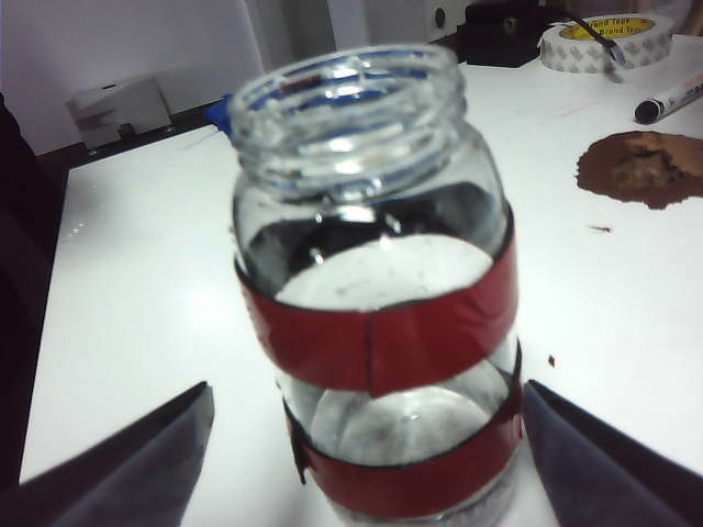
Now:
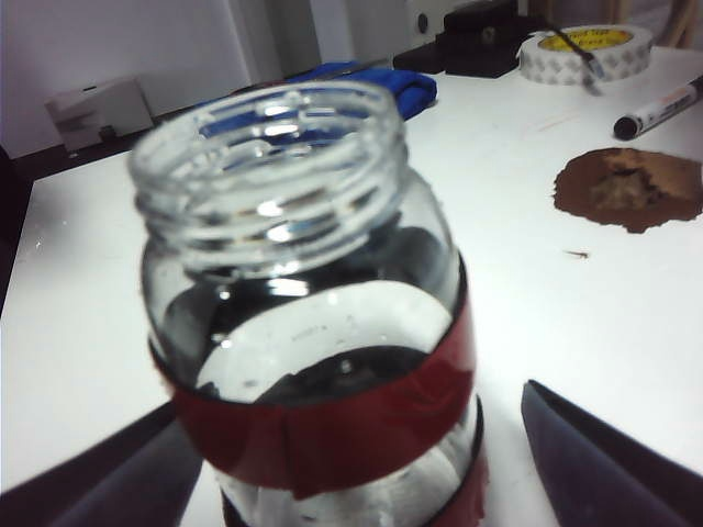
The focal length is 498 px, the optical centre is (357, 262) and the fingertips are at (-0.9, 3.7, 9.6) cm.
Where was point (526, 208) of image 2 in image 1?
[549, 187]
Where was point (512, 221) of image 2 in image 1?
[535, 199]
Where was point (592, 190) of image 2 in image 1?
[614, 170]
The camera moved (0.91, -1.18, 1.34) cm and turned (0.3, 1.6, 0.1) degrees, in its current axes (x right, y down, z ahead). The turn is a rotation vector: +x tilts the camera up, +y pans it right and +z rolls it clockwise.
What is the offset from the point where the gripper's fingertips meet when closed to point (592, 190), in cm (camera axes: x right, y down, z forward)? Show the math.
Match in image 1: (614, 170)
Lens distortion: small
With the camera's turn undone = (614, 170) rotated by (-0.3, -1.6, -0.1) degrees = (596, 174)
Shift in y = 174 - 190 = -16 px
Pixels from centre = 174 - 262 = -88 px
Depth = (focal length * move down - pixels from centre * move ahead) / shift = (498 * (-1.18) - (-88) * 1.34) / (-16) = (-587.64 - (-117.92)) / (-16) = -469.72 / (-16) = 29.4 cm
Right of the camera = (x - centre x) * depth / focal length = (592 - 357) * 29.4 / 498 = 13.9 cm
Down from the camera = (y - centre y) * depth / focal length = (190 - 262) * 29.4 / 498 = -4.3 cm
Offset = (right, down, depth) - fingertips = (13.9, -4.3, 29.4) - (-0.9, 3.7, 9.6) = (14.8, -8.0, 19.8) cm
Would closing now pinch that exact spot? no
